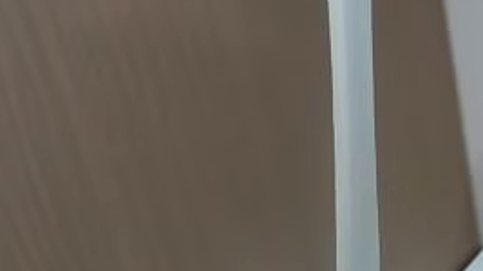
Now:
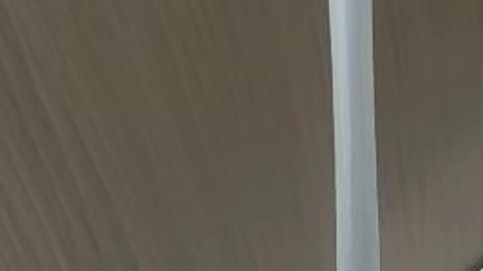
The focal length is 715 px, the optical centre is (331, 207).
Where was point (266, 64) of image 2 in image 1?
out of view
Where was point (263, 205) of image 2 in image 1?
out of view
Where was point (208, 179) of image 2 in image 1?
out of view
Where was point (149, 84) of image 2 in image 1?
out of view
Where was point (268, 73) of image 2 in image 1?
out of view
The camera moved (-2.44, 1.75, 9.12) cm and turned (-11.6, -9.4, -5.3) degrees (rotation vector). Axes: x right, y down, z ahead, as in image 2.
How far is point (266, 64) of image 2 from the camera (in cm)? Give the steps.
In image 1: out of view, so can't triangulate
Depth by eye ≈ 34.6 cm
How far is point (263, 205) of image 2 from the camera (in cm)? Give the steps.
In image 1: out of view, so can't triangulate
Depth by eye ≈ 36.9 cm
